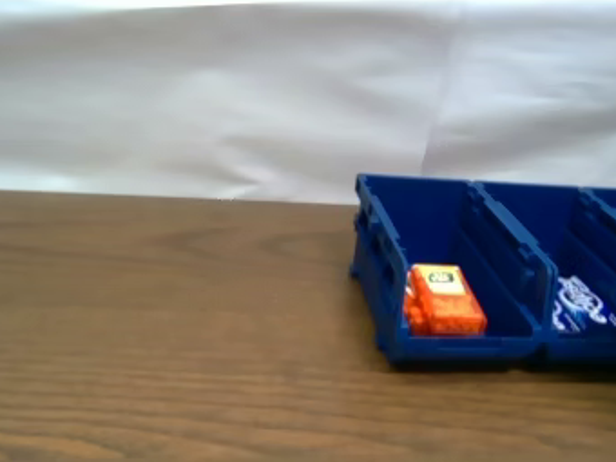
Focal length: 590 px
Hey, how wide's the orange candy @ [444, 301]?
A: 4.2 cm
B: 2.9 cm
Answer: A
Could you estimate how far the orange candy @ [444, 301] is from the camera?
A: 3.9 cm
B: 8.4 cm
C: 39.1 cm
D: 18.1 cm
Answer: C
